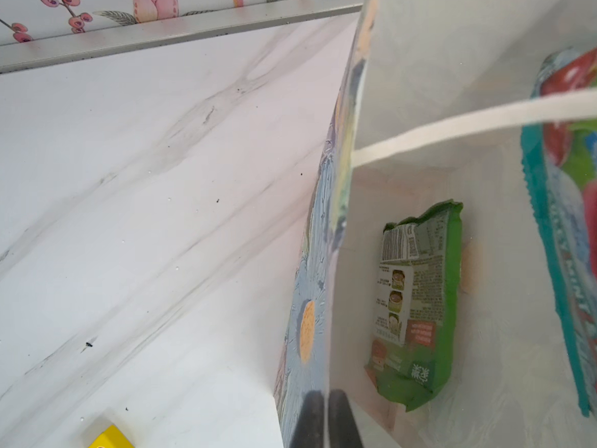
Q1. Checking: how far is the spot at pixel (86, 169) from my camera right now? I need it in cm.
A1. Roughly 34.8 cm.

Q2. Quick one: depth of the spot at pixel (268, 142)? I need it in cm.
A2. Roughly 36.0 cm.

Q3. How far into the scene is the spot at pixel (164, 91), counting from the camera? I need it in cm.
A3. Roughly 36.4 cm.

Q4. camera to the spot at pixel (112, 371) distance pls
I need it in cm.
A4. Roughly 32.1 cm.

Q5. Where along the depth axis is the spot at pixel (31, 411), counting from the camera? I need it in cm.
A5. Roughly 31.4 cm.

